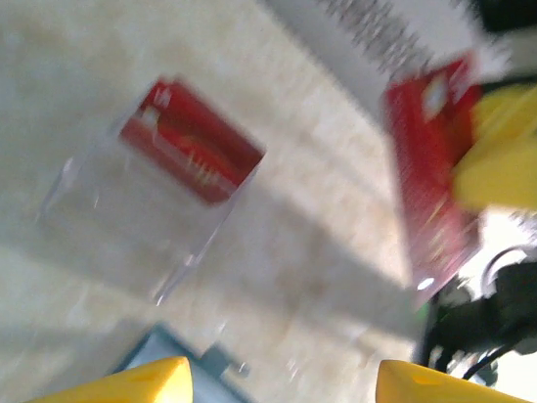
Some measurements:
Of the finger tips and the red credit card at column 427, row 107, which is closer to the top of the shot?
The red credit card at column 427, row 107 is closer to the top edge than the finger tips.
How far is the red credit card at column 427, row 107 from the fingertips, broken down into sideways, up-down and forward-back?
Head 4.9 centimetres to the right, 5.5 centimetres up and 7.0 centimetres forward.
